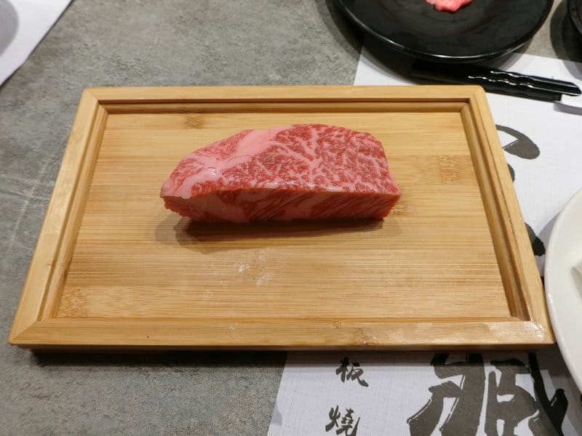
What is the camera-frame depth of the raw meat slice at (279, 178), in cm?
28.0
